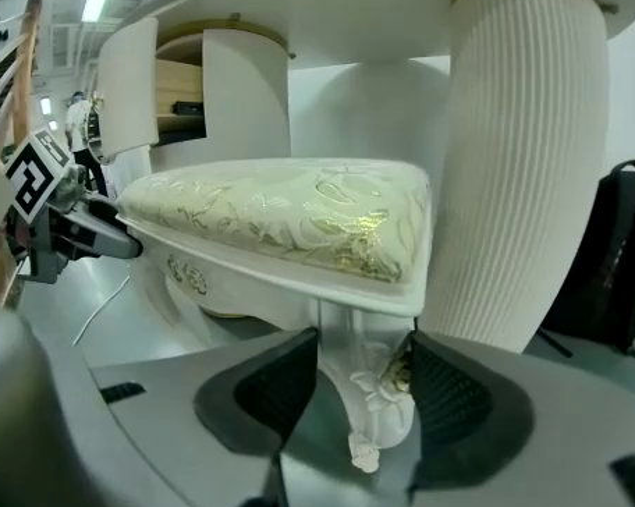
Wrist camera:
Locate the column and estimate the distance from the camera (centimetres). x=515, y=159, 17.2 centimetres
